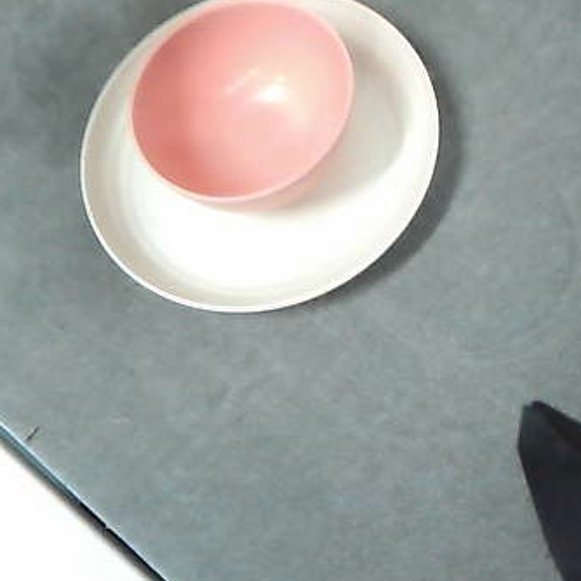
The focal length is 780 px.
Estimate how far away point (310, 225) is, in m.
0.426
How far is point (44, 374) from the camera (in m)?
0.440
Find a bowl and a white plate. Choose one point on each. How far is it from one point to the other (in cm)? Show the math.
Bowl: pixel (242, 100), depth ~ 46.1 cm
White plate: pixel (277, 253), depth ~ 42.5 cm
Offset across the image ~ 9.2 cm
Depth offset = 46.1 - 42.5 = 3.6 cm
Total distance = sqrt(offset across the image**2 + depth offset**2) = sqrt(9.2**2 + 3.6**2) = 9.9 cm
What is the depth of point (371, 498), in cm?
37.1
